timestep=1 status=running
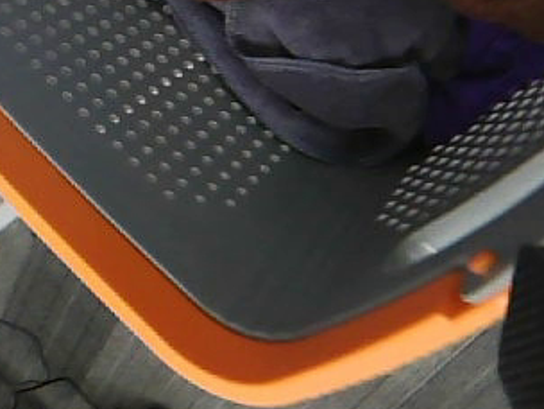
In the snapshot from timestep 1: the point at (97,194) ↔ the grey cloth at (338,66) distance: 0.115 m.
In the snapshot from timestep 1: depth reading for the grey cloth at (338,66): 0.378 m.
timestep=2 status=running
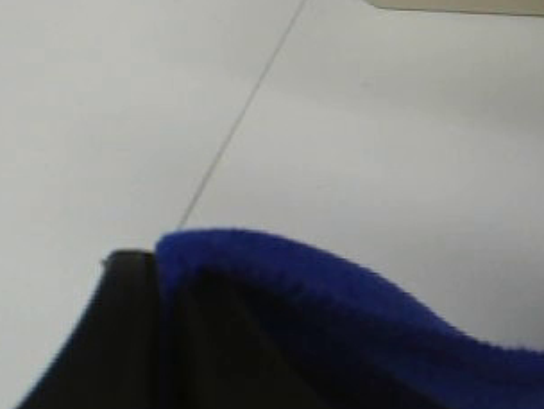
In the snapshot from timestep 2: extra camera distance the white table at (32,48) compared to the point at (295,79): 0.148 m.
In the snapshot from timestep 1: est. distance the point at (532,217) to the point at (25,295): 1.570 m.
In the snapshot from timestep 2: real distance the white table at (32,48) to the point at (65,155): 0.144 m.
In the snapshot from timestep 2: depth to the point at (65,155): 0.754 m.
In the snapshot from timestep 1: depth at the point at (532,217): 0.266 m.
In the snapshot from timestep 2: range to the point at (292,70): 0.688 m.
